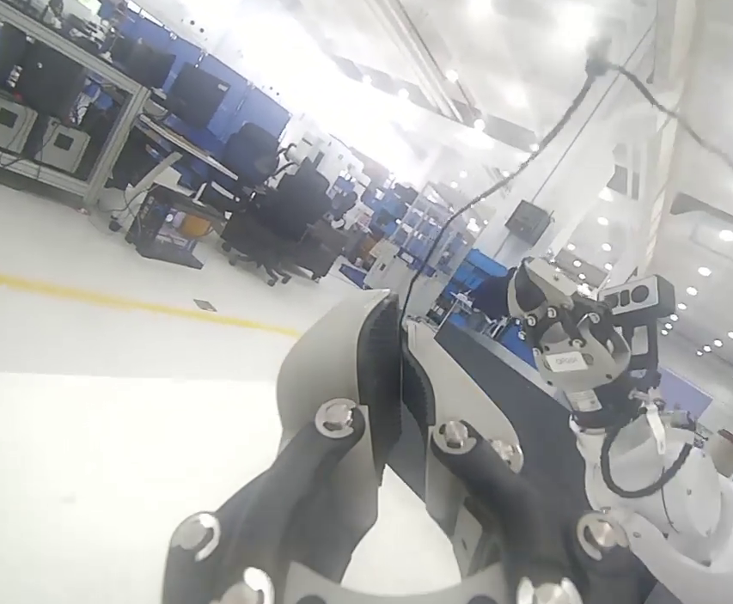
[request] Range to the surface at (x=40, y=277) in m?
[reply] Its depth is about 1.88 m.
[request] closer one? the surface at (x=215, y=344) / the surface at (x=619, y=435)
[reply] the surface at (x=619, y=435)
[request] Could you check if the surface at (x=700, y=555) is closer to the camera than 0.2 m? Yes or no?
[reply] no
